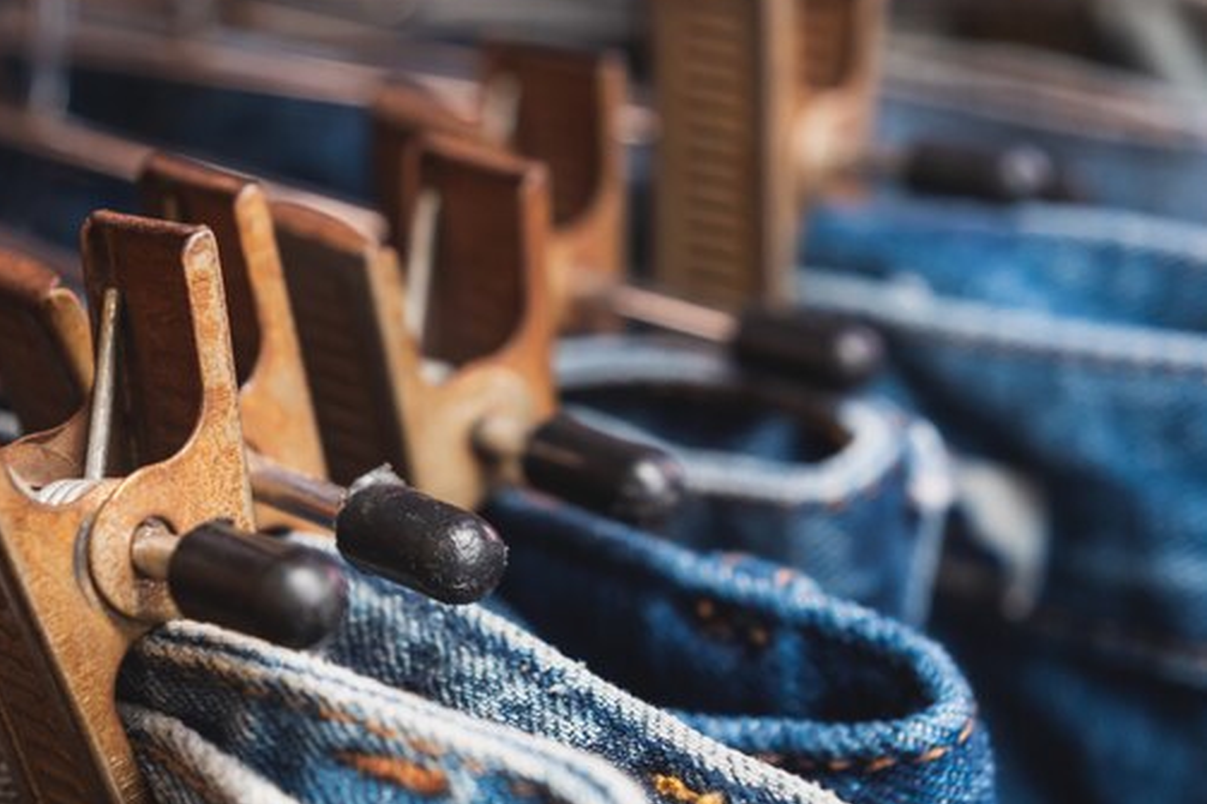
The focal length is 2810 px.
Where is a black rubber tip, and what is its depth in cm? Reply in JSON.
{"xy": [257, 584], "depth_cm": 21.3}
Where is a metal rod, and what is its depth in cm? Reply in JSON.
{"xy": [104, 387], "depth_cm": 23.0}
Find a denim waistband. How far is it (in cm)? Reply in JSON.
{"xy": [778, 466], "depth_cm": 30.1}
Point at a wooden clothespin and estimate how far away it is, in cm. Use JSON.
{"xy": [89, 534], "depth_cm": 21.9}
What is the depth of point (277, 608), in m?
0.21
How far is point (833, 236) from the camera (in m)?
0.35
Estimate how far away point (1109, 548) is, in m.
0.33
